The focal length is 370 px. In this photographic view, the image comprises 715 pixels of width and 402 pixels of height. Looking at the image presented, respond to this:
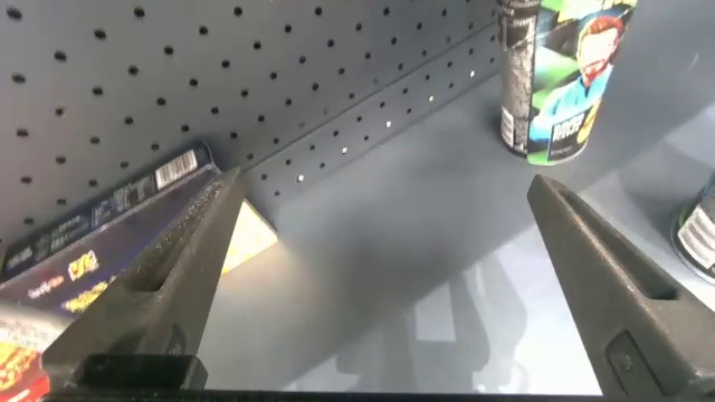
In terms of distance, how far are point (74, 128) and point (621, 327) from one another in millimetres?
289

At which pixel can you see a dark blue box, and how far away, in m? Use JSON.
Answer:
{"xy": [112, 228], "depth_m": 0.245}

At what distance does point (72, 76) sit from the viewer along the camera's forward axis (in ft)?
0.69

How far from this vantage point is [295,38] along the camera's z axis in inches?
10.20

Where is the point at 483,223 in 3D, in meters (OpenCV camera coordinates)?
(0.100, 0.014, 0.292)

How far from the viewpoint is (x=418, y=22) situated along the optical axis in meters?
0.30

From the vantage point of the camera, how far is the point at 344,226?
1.057 feet

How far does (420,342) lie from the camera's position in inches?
9.94

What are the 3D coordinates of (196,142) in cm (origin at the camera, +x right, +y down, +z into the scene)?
(-12.1, -4.8, 27.5)

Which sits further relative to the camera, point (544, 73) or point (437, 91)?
point (437, 91)

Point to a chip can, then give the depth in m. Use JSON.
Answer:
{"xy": [560, 77], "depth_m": 0.237}

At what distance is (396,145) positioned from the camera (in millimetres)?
360

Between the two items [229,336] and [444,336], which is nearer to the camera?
[444,336]

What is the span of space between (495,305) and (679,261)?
0.12 m

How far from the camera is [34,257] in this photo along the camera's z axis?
243mm

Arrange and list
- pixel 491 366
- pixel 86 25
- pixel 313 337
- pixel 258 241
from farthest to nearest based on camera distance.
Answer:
pixel 258 241 > pixel 313 337 > pixel 491 366 > pixel 86 25

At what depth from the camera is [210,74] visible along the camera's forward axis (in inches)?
9.74

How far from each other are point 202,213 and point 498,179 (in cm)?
26.7

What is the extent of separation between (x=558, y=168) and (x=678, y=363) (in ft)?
0.89
